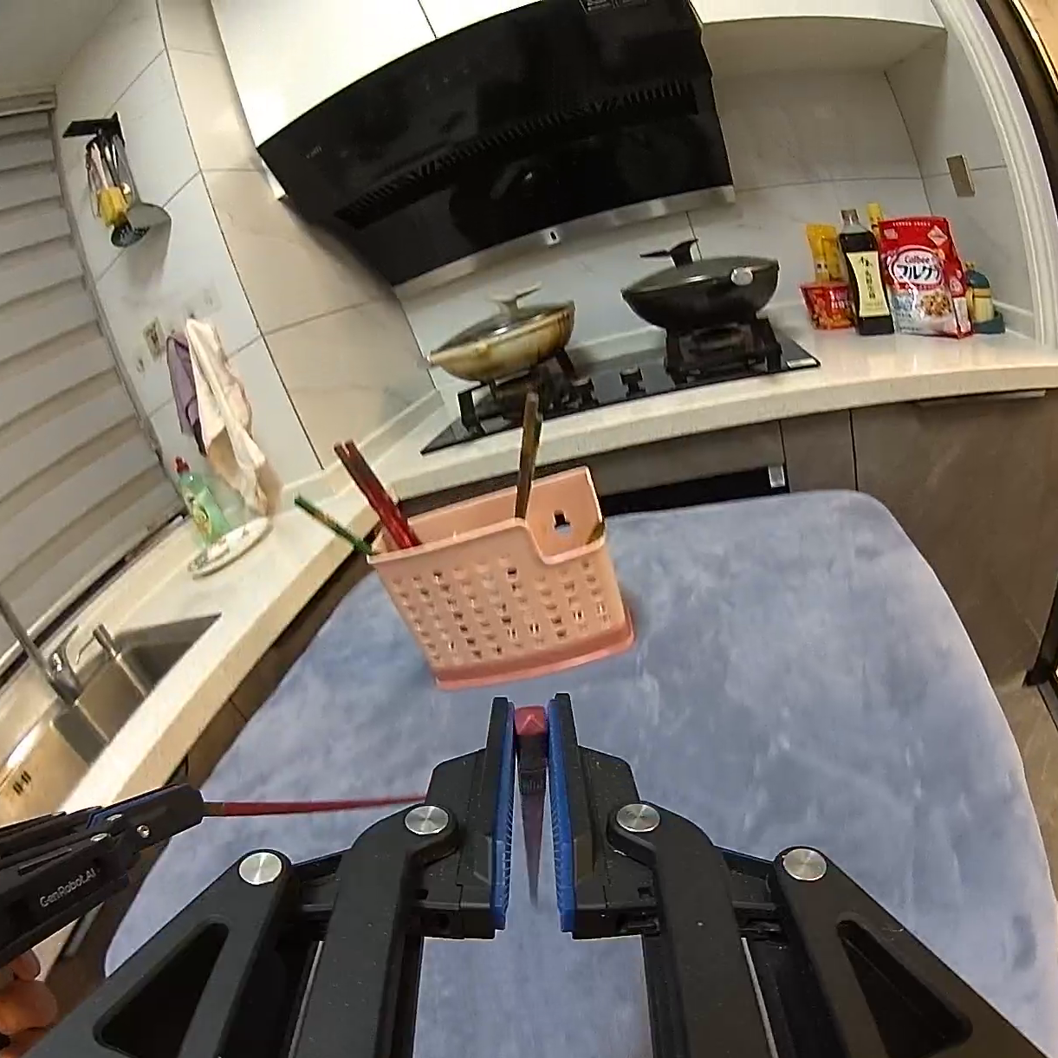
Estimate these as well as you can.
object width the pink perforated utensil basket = 17.9 cm
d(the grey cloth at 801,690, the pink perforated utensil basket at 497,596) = 24.2 cm
